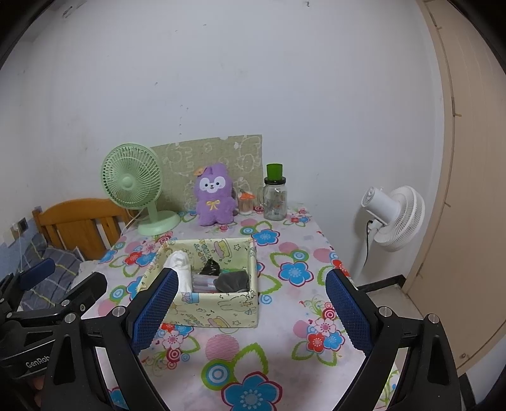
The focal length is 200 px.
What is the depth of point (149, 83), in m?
0.535
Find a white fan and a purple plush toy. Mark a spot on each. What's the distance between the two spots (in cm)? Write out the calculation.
White fan: at (395, 215), depth ≈ 60.5 cm
Purple plush toy: at (215, 197), depth ≈ 63.2 cm
Difference across the image ≈ 67.8 cm
Depth difference = 63.2 - 60.5 = 2.7 cm
Distance = sqrt(difference across the image^2 + depth difference^2) = sqrt(67.8^2 + 2.7^2) = 67.9 cm
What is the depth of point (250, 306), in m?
0.268
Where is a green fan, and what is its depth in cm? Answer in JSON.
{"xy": [134, 187], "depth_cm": 49.2}
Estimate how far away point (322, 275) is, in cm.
40.3
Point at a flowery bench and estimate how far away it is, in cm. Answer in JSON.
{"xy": [284, 316], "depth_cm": 31.8}
